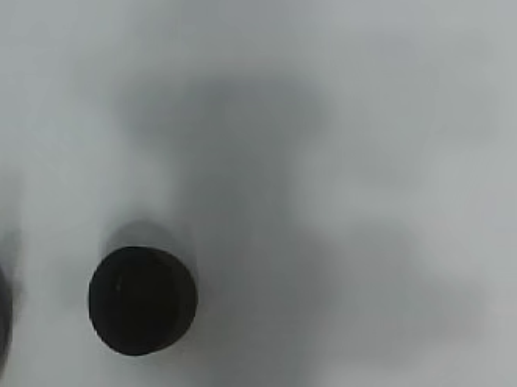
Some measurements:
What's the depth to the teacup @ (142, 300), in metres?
0.323
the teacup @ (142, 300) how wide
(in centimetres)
4.7
